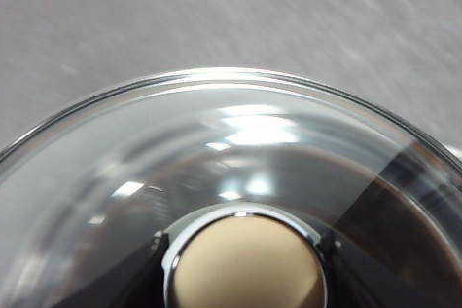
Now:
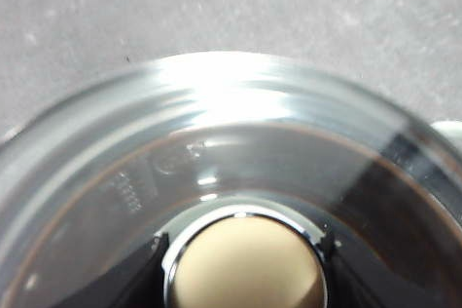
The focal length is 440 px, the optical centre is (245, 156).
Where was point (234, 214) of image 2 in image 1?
moved
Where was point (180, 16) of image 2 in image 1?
[201, 50]
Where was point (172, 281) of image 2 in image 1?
moved
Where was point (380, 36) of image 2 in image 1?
[382, 70]
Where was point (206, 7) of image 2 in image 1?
[224, 43]
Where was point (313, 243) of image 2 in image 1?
moved
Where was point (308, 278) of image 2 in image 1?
moved
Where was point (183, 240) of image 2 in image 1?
moved
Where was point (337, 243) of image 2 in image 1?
on the gripper
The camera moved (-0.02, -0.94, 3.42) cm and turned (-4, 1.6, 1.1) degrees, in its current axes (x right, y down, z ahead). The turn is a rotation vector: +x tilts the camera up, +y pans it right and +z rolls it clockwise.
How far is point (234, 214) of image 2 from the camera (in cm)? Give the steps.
In image 1: it moved, so can't triangulate
Estimated depth ≈ 11.2 cm
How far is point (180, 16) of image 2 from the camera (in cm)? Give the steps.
In image 1: (201, 50)
Lens distortion: small
Without the rotation = (201, 50) rotated by (4, -1.6, -1.1) degrees = (185, 17)
Shift in x = 185 - 180 = 5 px, too small to triangulate
Estimated depth ≈ 40.7 cm
